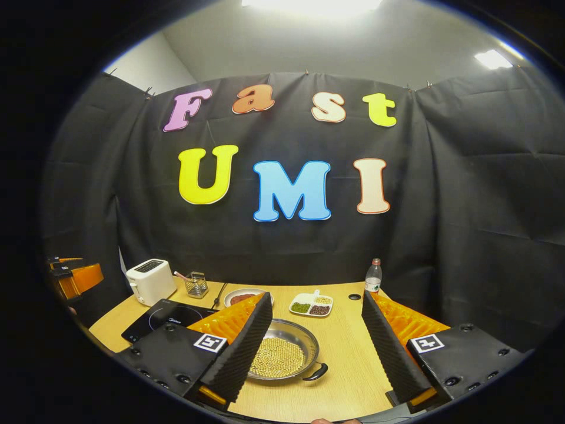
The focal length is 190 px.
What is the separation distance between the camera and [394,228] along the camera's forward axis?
827mm

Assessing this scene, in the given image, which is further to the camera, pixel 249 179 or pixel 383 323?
pixel 249 179

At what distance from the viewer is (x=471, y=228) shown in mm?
488

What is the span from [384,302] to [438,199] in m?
0.928

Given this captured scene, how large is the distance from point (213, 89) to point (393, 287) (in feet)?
5.316

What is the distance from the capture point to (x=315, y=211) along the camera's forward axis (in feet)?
2.779

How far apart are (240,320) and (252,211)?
2.538 feet

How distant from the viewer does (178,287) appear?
776mm

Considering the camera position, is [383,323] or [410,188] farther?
[410,188]

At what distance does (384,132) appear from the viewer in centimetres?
80.0

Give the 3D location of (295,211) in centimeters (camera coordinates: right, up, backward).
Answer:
(6.0, 0.5, -85.5)

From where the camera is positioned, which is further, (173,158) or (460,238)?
(173,158)

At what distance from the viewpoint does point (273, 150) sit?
2.743 feet

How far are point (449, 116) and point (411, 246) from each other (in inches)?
33.18

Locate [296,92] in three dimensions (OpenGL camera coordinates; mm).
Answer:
(35, 715, -809)

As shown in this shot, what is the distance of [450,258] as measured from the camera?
57.2 centimetres

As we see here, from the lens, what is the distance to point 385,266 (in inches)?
32.99
